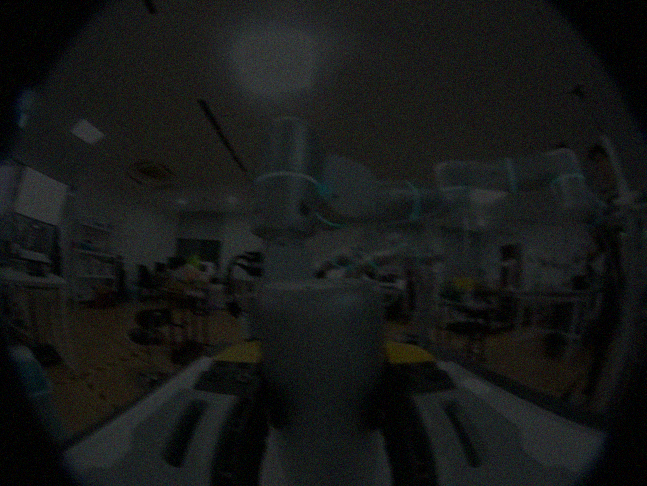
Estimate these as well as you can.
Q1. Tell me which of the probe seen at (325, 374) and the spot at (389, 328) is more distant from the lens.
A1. The spot at (389, 328)

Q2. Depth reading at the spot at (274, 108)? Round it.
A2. About 1.9 metres

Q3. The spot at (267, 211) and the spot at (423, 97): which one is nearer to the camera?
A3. The spot at (267, 211)

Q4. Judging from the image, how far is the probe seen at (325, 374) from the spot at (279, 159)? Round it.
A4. About 0.3 metres

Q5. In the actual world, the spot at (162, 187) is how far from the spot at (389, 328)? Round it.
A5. About 5.4 metres

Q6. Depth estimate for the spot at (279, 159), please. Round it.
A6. About 0.3 metres

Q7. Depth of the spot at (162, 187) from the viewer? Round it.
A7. About 3.4 metres

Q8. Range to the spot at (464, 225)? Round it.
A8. About 4.3 metres

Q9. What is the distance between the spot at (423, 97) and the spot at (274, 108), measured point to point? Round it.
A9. About 1.5 metres

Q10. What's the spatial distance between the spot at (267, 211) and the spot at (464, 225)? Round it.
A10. About 5.3 metres

